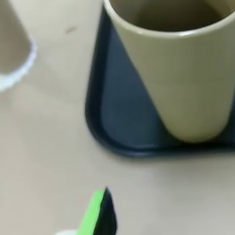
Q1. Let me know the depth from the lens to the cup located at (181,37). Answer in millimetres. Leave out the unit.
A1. 138

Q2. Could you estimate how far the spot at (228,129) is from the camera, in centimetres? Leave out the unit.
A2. 27.5

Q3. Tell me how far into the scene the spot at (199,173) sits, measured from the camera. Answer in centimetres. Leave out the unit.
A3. 26.8

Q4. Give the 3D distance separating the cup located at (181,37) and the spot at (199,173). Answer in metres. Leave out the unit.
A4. 0.162

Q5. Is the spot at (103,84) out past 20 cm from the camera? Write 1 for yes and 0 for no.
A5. 1

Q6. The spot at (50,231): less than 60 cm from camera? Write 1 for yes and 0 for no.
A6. 1

